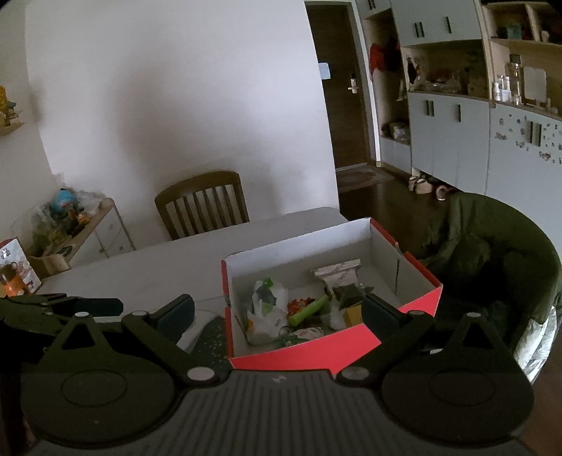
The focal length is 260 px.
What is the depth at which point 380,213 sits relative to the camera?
7.018 feet

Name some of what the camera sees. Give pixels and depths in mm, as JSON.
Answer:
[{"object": "chair", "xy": [202, 203], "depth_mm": 1373}, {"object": "white table", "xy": [148, 270], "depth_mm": 649}, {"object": "red box", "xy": [334, 354], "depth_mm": 296}]

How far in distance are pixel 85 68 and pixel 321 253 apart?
1440mm

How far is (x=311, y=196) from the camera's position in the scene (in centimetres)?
154.7

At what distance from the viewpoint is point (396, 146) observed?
7.878 feet

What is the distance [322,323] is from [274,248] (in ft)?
0.509

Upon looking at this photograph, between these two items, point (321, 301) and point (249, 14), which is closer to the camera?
point (321, 301)

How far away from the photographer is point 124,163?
3.741 ft

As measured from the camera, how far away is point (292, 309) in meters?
0.431

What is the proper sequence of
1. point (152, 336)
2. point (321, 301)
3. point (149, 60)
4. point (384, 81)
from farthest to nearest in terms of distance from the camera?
point (384, 81) > point (149, 60) > point (321, 301) > point (152, 336)

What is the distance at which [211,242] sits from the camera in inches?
27.99

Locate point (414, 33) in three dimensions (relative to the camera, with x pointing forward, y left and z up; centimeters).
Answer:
(152.2, -115.5, 174.5)

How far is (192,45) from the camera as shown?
3.235ft

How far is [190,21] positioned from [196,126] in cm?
58.6

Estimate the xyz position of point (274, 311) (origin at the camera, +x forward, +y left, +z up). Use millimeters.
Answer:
(414, 10, -123)

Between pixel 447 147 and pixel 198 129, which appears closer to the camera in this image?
pixel 198 129

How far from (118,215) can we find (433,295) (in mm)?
1494

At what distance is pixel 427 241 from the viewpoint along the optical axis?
2.498 ft
